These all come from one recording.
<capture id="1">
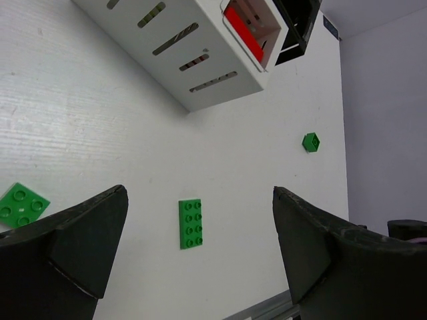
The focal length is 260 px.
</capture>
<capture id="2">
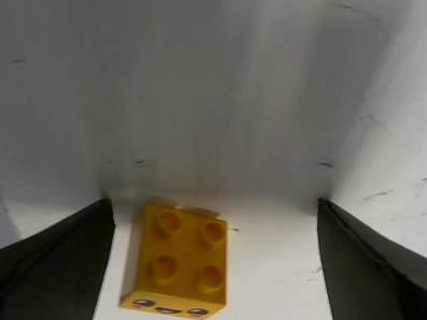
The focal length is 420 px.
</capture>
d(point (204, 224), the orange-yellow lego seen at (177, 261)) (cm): 2
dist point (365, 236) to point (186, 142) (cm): 5
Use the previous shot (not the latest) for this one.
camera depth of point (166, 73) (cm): 32
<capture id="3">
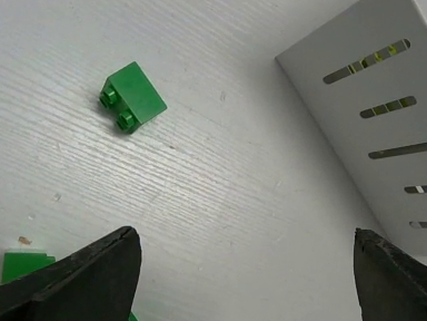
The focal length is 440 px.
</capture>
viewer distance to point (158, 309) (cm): 27
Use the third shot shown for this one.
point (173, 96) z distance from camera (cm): 30
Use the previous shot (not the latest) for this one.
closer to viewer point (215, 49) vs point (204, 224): point (215, 49)
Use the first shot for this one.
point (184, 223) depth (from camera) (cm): 34
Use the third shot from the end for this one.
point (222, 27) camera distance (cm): 24
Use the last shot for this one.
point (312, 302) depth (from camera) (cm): 31
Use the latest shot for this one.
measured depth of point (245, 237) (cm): 30
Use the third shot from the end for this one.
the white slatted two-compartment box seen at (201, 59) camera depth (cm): 28
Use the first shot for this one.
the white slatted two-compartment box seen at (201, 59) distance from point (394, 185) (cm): 71
